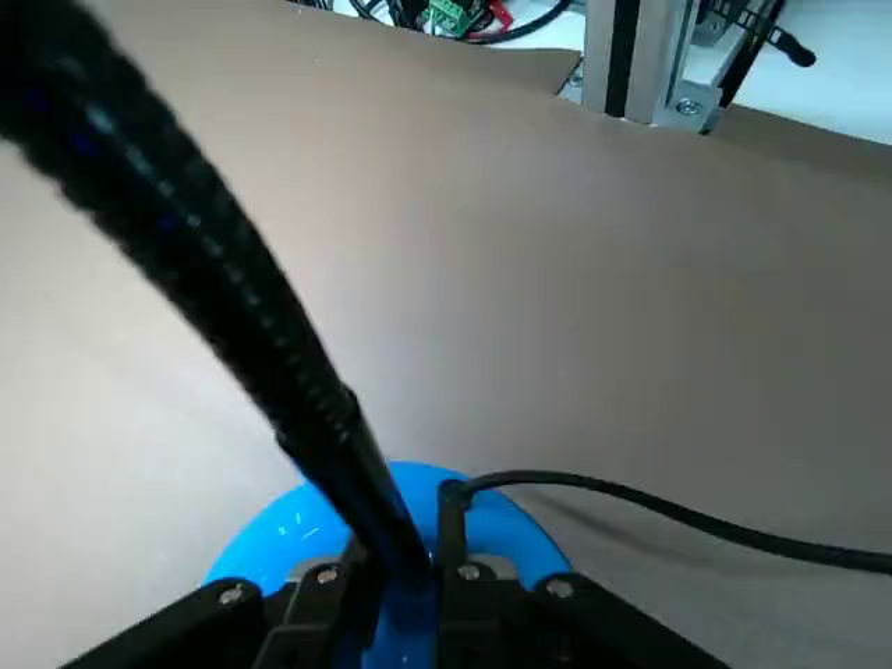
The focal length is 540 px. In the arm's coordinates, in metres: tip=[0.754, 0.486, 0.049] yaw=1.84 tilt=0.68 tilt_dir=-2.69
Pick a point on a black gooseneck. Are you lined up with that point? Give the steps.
Black gooseneck: pixel (301, 364)
Spot straight below the gripper: (418, 525)
Gap right in the picture ≈ 0.010 m (measured in the arm's xy plane; from this camera angle, the point appears left of the landing spot)
Gap up in the picture ≈ -0.007 m (measured in the arm's xy plane; from this camera angle, the point appears above the landing spot)
Picture right, in the arm's axes = (cos(yaw), sin(yaw)) = (cos(1.84), sin(1.84)) = (-0.266, 0.964)
Picture up, in the arm's axes = (-sin(yaw), cos(yaw)) = (-0.964, -0.266)
Move = gap right · picture right + gap up · picture up = 0.010 · (-0.266, 0.964) + (-0.007) · (-0.964, -0.266) = (0.004, 0.012) m
New position = tip + move = (0.754, 0.486) + (0.004, 0.012) = (0.758, 0.498) m
Distance to move = √(0.004² + 0.012²) = 0.013 m
Lined up (within 0.02 m)? 0.013 < 0.02, so yes
